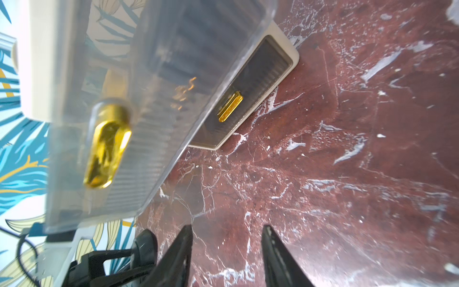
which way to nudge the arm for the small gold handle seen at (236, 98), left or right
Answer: Right.
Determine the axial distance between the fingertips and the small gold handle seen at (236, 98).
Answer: 6.5 inches.
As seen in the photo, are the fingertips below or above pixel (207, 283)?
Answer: Above.
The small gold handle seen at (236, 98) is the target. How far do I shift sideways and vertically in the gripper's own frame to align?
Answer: 0.6 inches right / 1.5 inches up.
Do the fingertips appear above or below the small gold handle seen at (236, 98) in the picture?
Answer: Below.
